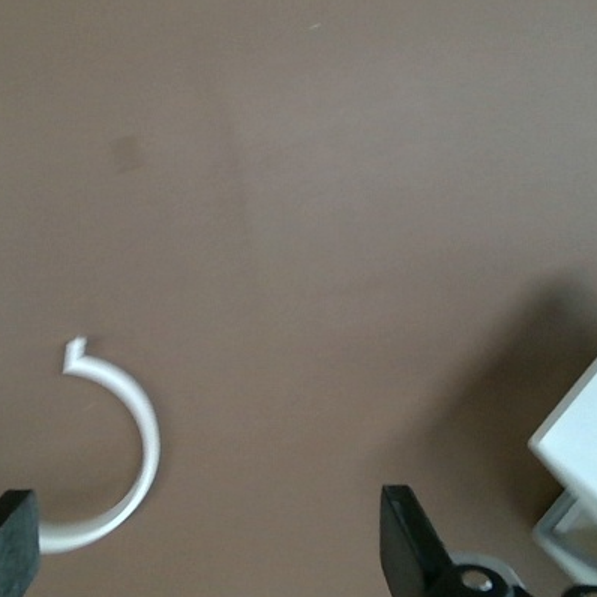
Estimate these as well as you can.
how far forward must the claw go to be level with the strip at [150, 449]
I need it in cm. 34.6 cm
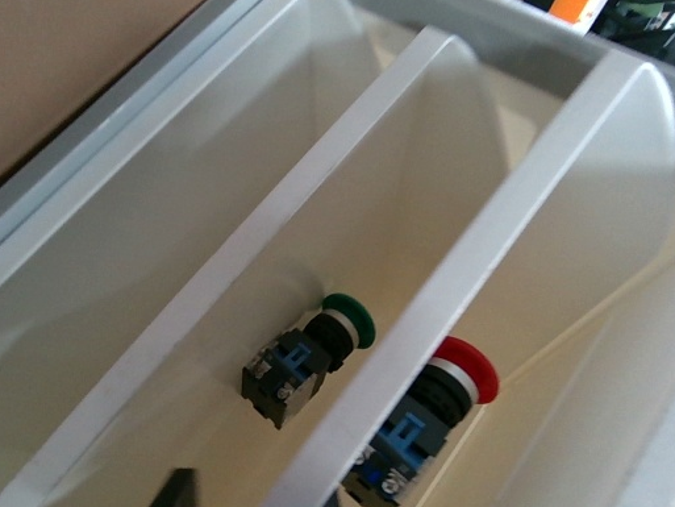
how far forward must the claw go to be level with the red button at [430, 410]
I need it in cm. 6.0 cm
